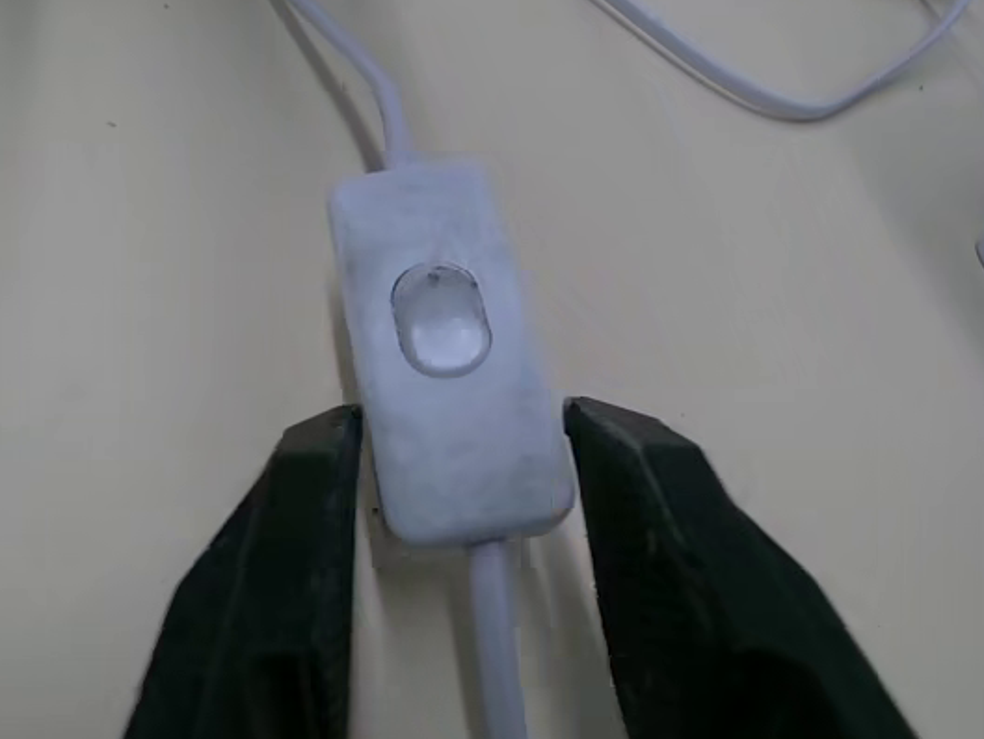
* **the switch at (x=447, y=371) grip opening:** 1.2 cm
